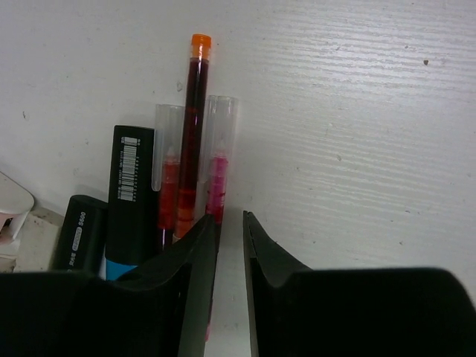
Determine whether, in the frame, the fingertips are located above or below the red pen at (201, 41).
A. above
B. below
B. below
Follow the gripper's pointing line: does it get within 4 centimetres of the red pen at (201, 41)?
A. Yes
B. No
B. No
